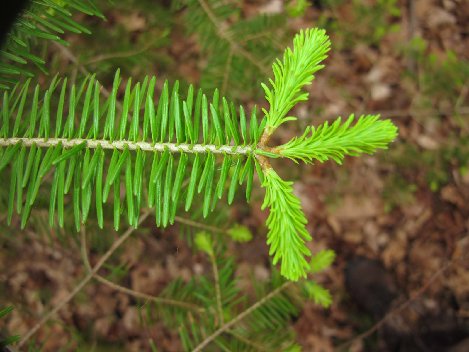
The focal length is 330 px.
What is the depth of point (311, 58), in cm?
12.8
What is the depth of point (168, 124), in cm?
14.0
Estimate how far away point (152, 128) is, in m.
0.14
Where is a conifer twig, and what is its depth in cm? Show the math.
Location: (217, 288)
Edges: (212, 255), (222, 324)
Apparent span = √((222 - 212)² + (324 - 255)²) = 70 px
Real span ≈ 4.4 cm
Depth = focal length × real span / apparent span = 330 × 4.4 / 70 = 20.7 cm
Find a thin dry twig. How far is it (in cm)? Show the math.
Location: (199, 225)
Edges: (174, 218), (226, 233)
Apparent span = √((226 - 174)² + (233 - 218)²) = 54 px
Real span ≈ 3.5 cm
Depth = focal length × real span / apparent span = 330 × 3.5 / 54 = 21.4 cm
